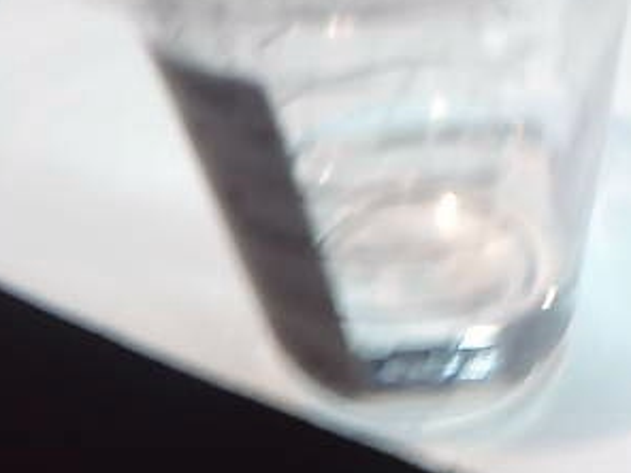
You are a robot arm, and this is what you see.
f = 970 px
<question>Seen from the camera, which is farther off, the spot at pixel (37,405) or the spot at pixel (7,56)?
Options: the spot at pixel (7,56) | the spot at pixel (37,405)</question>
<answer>the spot at pixel (7,56)</answer>
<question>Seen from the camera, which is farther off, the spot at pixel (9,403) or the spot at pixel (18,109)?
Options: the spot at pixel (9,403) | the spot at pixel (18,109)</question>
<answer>the spot at pixel (18,109)</answer>
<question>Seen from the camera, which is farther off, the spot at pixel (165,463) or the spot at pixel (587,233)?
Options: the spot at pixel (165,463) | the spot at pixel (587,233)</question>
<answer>the spot at pixel (587,233)</answer>
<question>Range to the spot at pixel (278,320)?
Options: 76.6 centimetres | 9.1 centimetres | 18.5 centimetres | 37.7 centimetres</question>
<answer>18.5 centimetres</answer>
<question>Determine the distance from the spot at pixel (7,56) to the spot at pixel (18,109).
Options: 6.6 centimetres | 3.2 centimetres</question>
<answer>3.2 centimetres</answer>
